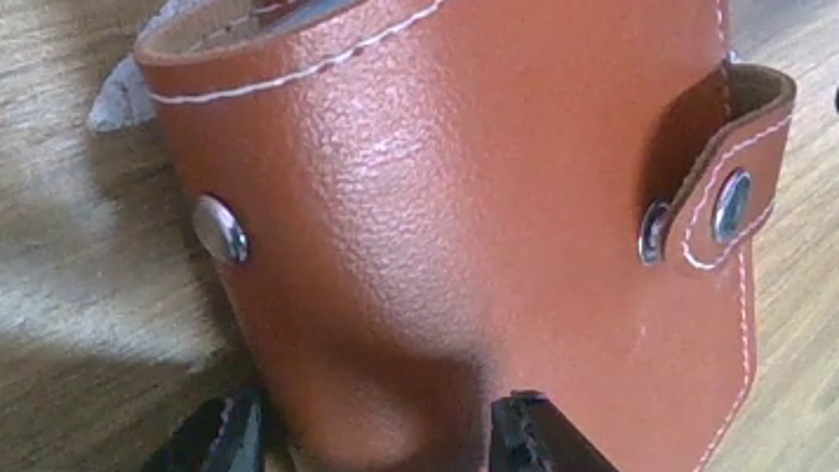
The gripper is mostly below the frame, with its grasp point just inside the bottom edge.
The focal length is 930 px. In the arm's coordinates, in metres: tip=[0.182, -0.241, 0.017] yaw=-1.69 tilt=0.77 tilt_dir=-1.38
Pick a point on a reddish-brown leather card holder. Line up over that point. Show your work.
Reddish-brown leather card holder: at (475, 149)
Where the gripper would land: (372, 452)
Gap right in the picture ~ 0.006 m
Gap up in the picture ~ 0.033 m
Picture right, in the arm's axes = (cos(yaw), sin(yaw)) = (cos(-1.69), sin(-1.69)) = (-0.119, -0.993)
Picture up, in the arm's axes = (-sin(yaw), cos(yaw)) = (0.993, -0.119)
Move = gap right * picture right + gap up * picture up = 0.006 * (-0.119, -0.993) + 0.033 * (0.993, -0.119) = (0.032, -0.010) m
New position = tip + move = (0.182, -0.241) + (0.032, -0.010) = (0.214, -0.251) m
Length of the move = sqrt(0.032**2 + (-0.010)**2) = 0.034 m
Lined up already (within 0.02 m)? 0.034 >= 0.02, so no
